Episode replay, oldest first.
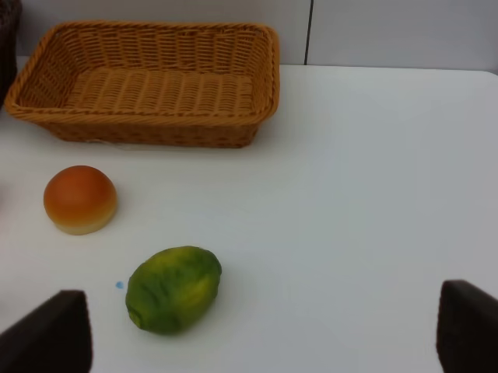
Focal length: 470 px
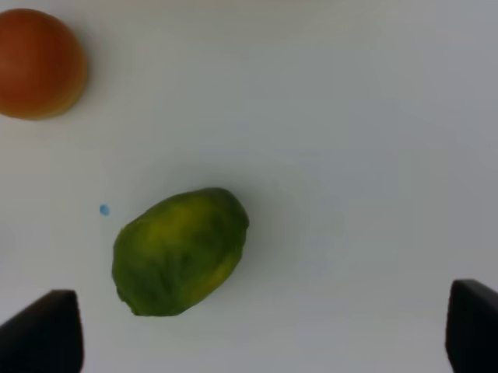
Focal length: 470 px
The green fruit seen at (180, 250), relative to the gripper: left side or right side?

Left.

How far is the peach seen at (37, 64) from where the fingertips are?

9.0 in.

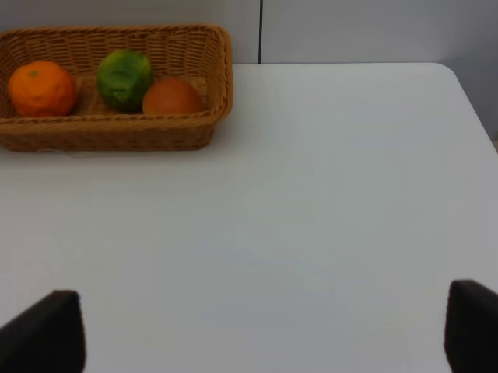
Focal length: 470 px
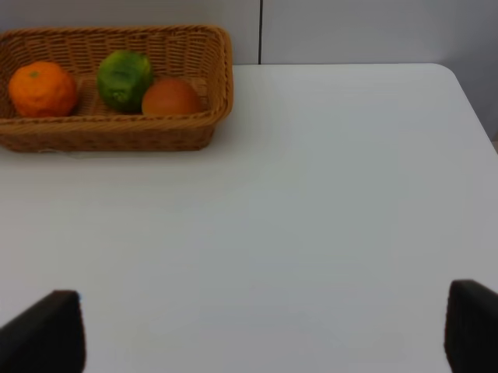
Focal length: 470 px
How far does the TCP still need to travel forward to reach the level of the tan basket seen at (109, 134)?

15.8 in.

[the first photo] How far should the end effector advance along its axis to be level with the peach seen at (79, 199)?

12.3 in.

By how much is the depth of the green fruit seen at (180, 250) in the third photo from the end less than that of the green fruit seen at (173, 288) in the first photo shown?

4.3 in.

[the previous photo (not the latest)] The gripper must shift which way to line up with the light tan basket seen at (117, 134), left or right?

Left.

